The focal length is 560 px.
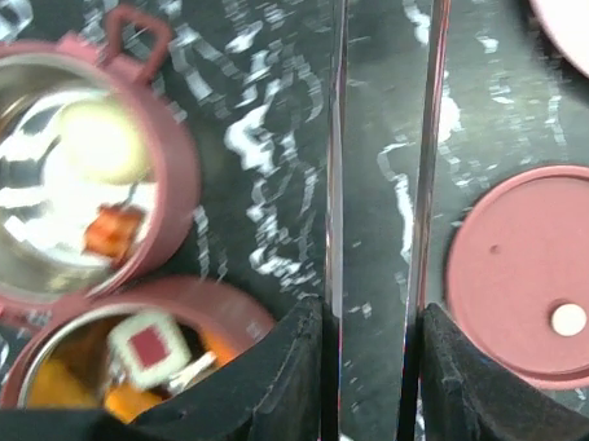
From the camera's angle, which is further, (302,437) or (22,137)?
(22,137)

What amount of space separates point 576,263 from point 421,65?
6.37 inches

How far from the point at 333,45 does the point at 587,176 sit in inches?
7.01

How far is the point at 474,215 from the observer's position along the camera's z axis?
34.0cm

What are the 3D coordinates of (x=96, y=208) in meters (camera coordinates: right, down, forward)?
(-0.122, -0.007, 0.375)

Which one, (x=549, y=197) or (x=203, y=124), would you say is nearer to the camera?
(x=549, y=197)

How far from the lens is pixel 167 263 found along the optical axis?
15.15 inches

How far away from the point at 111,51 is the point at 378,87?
0.542 ft

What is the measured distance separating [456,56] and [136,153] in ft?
0.66

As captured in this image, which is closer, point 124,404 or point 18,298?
point 18,298

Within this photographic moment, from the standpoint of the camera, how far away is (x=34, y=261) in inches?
14.78

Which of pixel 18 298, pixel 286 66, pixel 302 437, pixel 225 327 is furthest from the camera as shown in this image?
pixel 286 66

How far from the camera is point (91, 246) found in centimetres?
36.4

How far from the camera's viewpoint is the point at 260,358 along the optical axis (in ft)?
0.33

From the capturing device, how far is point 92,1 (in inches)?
14.87

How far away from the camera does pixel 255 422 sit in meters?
0.07

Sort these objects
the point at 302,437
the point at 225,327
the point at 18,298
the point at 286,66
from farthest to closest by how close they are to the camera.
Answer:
the point at 286,66 > the point at 18,298 > the point at 225,327 > the point at 302,437

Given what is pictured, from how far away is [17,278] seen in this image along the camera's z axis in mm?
354

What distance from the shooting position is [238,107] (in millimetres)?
369

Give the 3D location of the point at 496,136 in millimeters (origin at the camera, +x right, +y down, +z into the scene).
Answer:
(129, -54, 345)

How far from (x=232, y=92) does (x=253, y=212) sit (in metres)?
0.08

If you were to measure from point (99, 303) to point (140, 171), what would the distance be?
0.275 ft

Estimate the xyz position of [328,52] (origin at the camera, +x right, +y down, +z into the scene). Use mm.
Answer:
(23, -106, 357)
